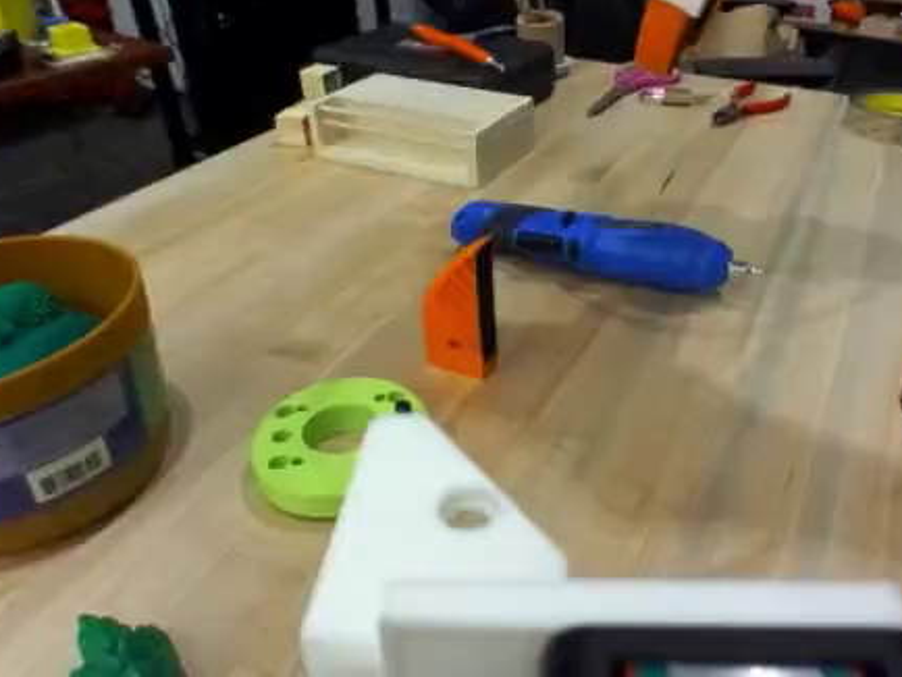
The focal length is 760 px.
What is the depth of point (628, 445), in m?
0.405
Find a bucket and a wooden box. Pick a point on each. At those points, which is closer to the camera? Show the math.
Bucket: pixel (28, 447), depth: about 31.0 cm
Wooden box: pixel (412, 127), depth: about 68.8 cm
Comparison: 31.0 < 68.8
Closer to the camera: bucket
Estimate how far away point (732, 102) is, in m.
0.854
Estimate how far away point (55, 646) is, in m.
0.306
